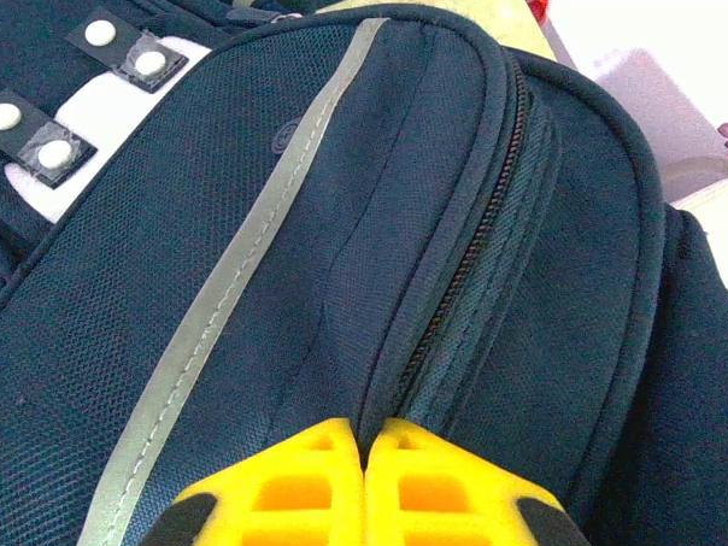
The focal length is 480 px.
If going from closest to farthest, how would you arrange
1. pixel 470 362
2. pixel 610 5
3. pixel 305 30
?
1. pixel 470 362
2. pixel 305 30
3. pixel 610 5

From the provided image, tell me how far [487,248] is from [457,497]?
5.0 cm

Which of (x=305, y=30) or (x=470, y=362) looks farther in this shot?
(x=305, y=30)

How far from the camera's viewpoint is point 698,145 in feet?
1.729

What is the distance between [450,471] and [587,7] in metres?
0.665

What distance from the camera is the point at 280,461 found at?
2.88 inches

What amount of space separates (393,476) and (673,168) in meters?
0.623

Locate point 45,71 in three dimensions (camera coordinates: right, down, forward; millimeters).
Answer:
(-154, -97, 223)

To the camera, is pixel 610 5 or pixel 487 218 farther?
pixel 610 5

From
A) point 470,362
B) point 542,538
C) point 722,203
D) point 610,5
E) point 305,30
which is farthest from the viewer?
point 610,5

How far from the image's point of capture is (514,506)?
0.203ft

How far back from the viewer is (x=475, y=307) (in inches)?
3.83

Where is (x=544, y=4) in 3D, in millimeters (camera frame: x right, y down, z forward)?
(234, -350, 610)

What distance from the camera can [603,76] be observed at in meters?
0.584

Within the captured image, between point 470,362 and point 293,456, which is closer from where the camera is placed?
point 293,456

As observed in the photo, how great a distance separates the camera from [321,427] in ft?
0.284

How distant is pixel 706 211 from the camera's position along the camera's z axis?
43.4 centimetres

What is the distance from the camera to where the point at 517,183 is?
0.342 feet

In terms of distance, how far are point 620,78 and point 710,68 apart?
94 mm

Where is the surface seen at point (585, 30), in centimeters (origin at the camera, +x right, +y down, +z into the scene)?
(27.4, -30.1, 58.3)

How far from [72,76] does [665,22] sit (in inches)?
22.82

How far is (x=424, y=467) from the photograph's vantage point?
0.237 feet
